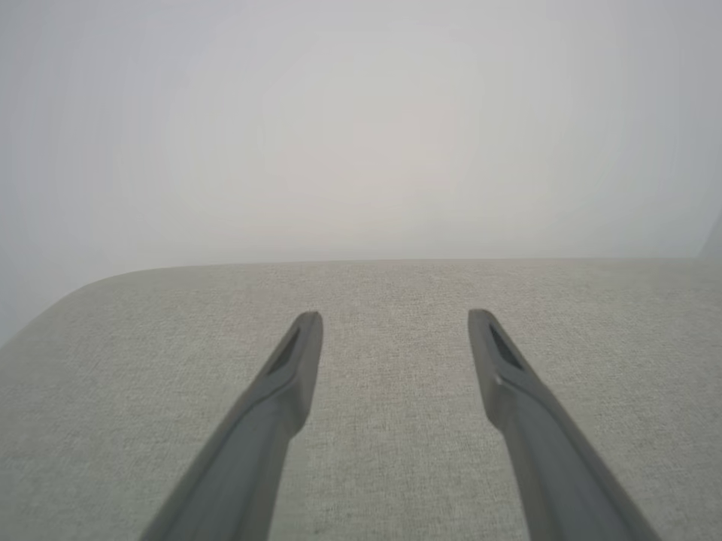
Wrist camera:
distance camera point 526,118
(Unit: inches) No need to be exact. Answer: 21 inches.
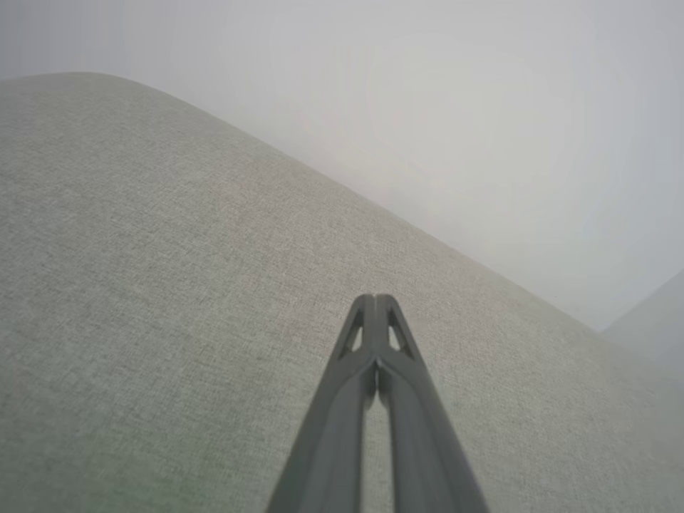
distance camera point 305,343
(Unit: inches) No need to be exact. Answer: 9 inches.
